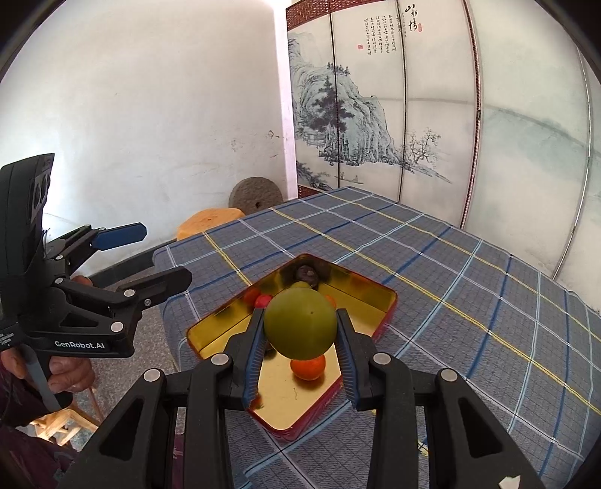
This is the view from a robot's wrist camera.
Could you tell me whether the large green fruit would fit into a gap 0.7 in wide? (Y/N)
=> N.
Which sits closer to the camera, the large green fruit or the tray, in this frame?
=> The large green fruit.
